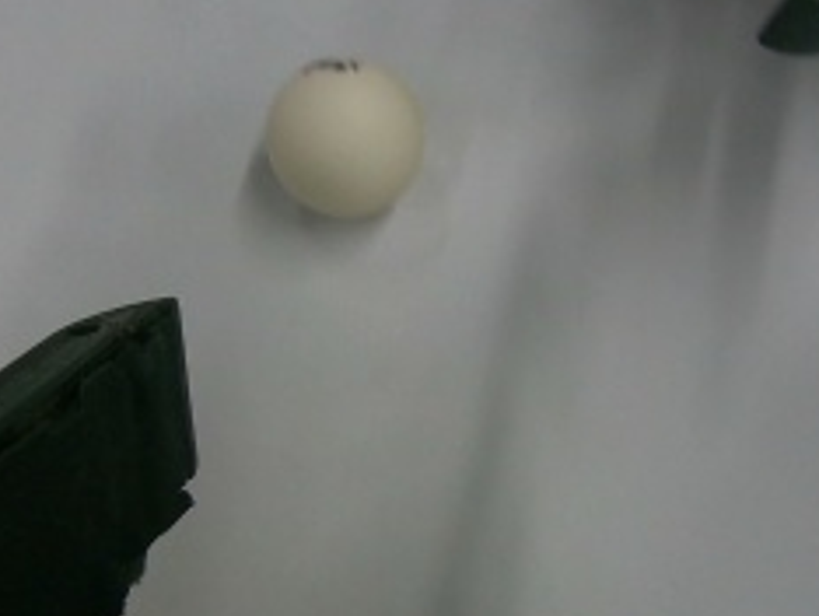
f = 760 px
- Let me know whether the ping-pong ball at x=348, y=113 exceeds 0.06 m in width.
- no
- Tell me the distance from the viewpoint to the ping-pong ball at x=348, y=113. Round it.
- about 0.18 m
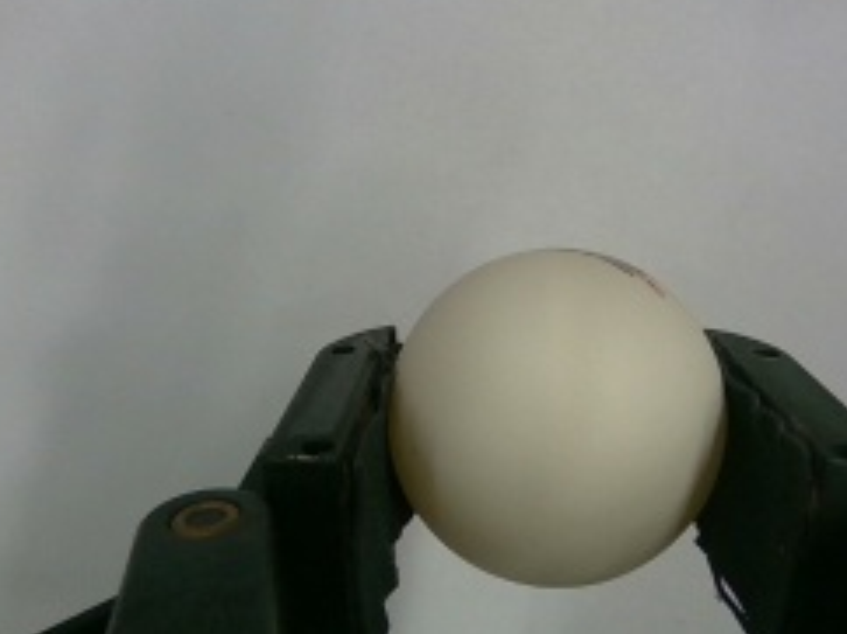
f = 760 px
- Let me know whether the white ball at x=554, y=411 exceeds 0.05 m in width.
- no
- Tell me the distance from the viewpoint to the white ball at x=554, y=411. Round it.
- about 0.07 m
